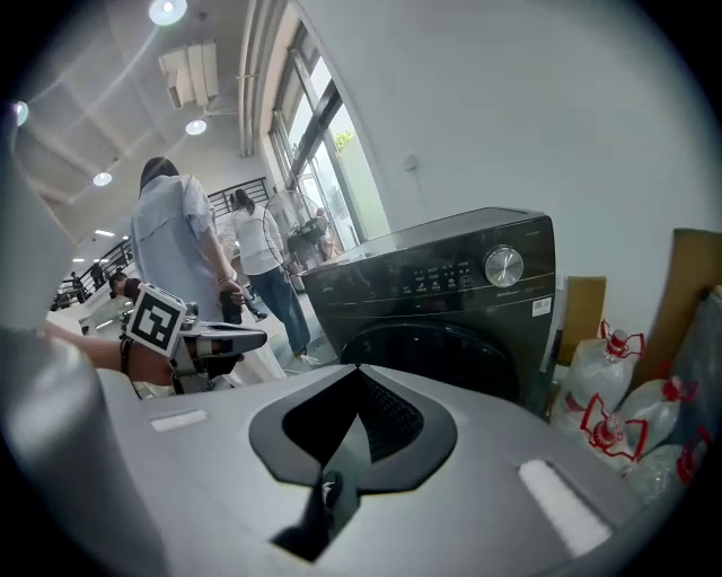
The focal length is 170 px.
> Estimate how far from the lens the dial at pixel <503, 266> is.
The depth is 21.8 centimetres.
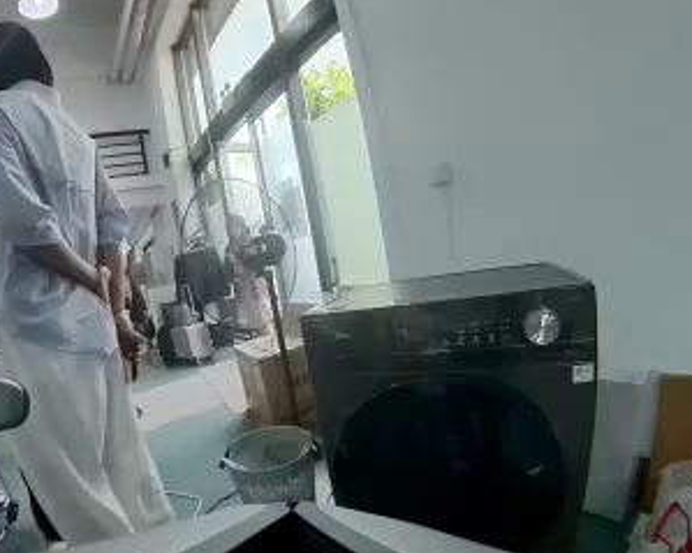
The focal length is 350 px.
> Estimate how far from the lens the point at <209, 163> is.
The depth is 415.2 centimetres.
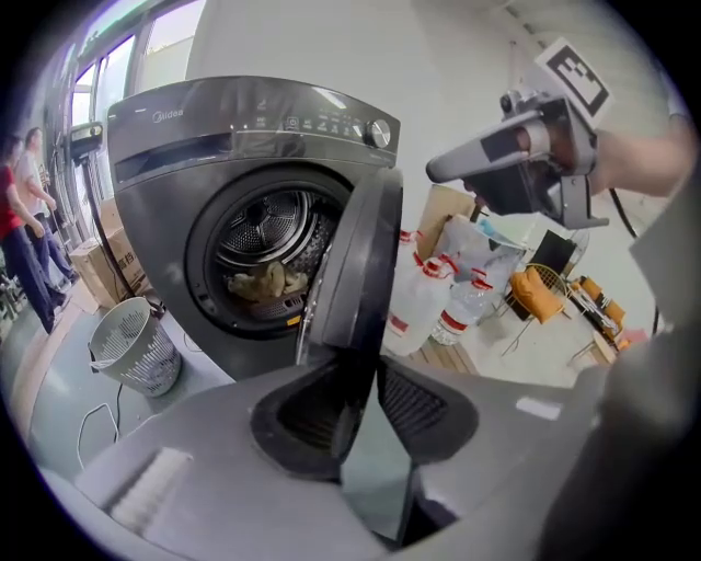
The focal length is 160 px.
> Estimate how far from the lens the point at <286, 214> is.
The depth is 72.8 centimetres.
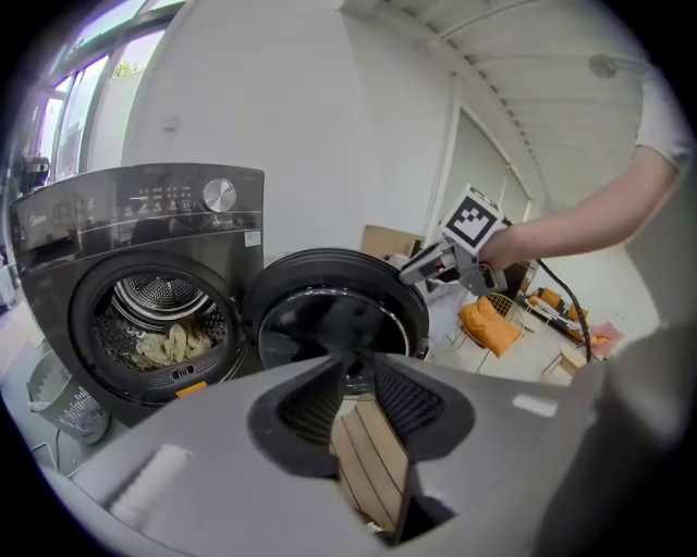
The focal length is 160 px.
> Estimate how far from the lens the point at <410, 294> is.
The depth is 30.2 centimetres.
